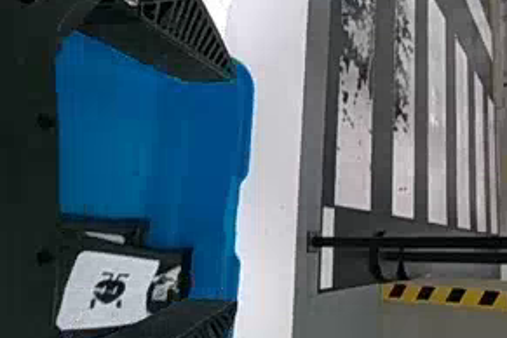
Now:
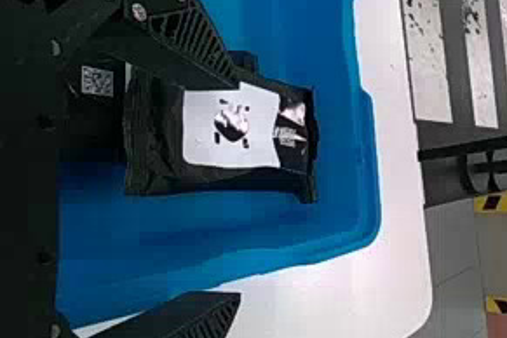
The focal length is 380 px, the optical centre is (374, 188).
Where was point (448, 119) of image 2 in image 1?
[367, 207]
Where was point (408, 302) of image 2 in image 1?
out of view
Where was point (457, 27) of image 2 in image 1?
[386, 125]
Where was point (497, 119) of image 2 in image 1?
[414, 210]
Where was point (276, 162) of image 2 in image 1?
[143, 316]
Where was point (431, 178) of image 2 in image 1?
[341, 260]
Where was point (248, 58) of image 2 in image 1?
[140, 226]
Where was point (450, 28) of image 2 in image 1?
[379, 126]
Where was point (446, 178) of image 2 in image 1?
[359, 261]
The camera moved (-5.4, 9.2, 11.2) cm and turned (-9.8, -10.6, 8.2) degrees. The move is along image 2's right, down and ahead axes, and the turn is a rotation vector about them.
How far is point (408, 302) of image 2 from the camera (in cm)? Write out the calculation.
Match in image 1: out of view, so can't triangulate
Depth by eye ≈ 44.6 cm
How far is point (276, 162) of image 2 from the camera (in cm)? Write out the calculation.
Match in image 1: (143, 316)
Lens distortion: small
With the camera's turn undone = (143, 316) rotated by (9.8, 10.6, -8.2) degrees = (251, 262)
Shift in y = 262 - 162 = 100 px
Pixels from centre = 262 - 188 = 74 px
Depth = (focal length · move down - pixels from centre · move ahead) / shift = (380 · 9.2 - 74 · 11.2) / 100 = (3496 - 828.8) / 100 = 2667.2 / 100 = 26.7 cm
